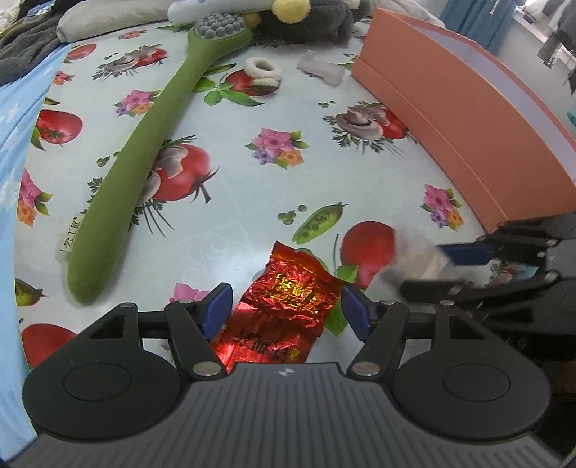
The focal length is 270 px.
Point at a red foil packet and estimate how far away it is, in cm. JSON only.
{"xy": [277, 322], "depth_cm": 14.5}
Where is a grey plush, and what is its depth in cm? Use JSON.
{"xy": [331, 18], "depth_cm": 33.1}
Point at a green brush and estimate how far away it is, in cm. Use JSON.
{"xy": [219, 35], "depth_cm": 30.0}
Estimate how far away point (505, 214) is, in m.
0.21
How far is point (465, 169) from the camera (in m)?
0.25
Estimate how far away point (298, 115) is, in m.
0.28
